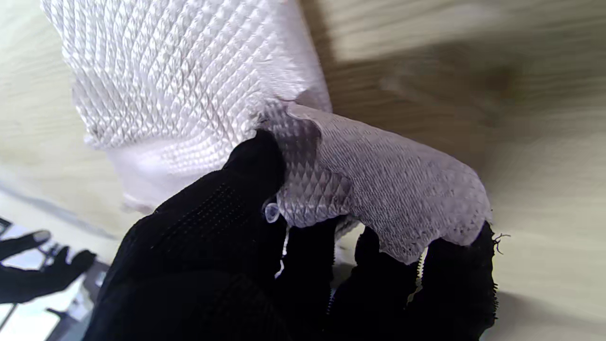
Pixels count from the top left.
Operator: Camera-wise, the spot at 585,286 or the spot at 548,135, which is closer? Answer in a sentence.
Robot: Comparing the spot at 585,286 with the spot at 548,135, the nearer to the camera is the spot at 548,135.
Operator: The spot at 587,69 — depth? Round it. Answer in a sentence.
Robot: The range from the camera to the spot at 587,69 is 6 centimeters.
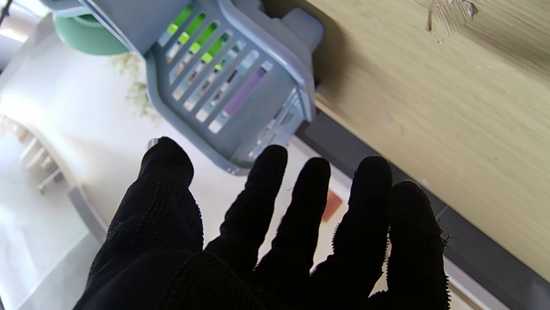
Operator: Camera-wise, the rack seen at 240,108 or the cloth seen at 449,15, which is closer? Answer in a sentence.
Robot: Comparing the rack seen at 240,108 with the cloth seen at 449,15, the nearer to the camera is the cloth.
Operator: The spot at 321,163 — depth? Round it. Answer in a sentence.
Robot: The range from the camera to the spot at 321,163 is 14 centimeters.
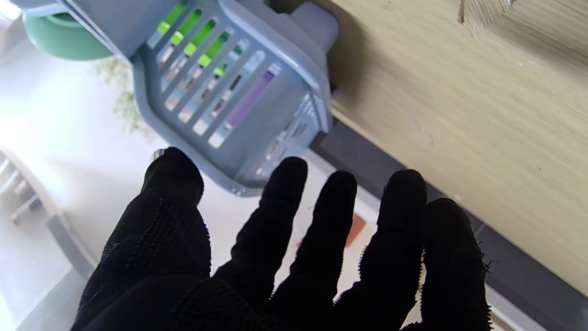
Operator: Camera-wise, the rack seen at 235,91 or the spot at 136,137, which is closer? Answer in a sentence.
Robot: Comparing the rack seen at 235,91 with the spot at 136,137, the nearer to the camera is the rack seen at 235,91.
Operator: The spot at 387,65 — depth? Round it. Answer in a sentence.
Robot: The range from the camera to the spot at 387,65 is 28 centimeters.
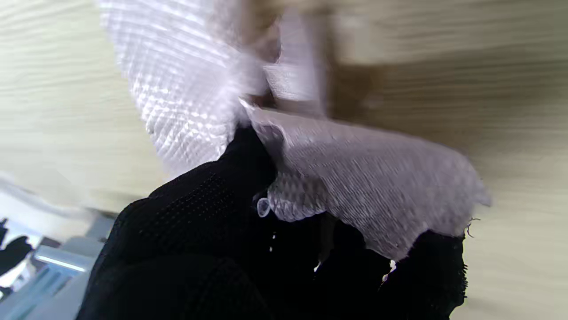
Operator: Camera-wise, the spot at 68,181 or the spot at 401,45, which is closer? Answer in a sentence.
Robot: Comparing the spot at 68,181 with the spot at 401,45, the nearer to the camera is the spot at 401,45.
Operator: The spot at 509,218 — depth? Round it. Answer in a sentence.
Robot: The range from the camera to the spot at 509,218 is 11 centimeters.
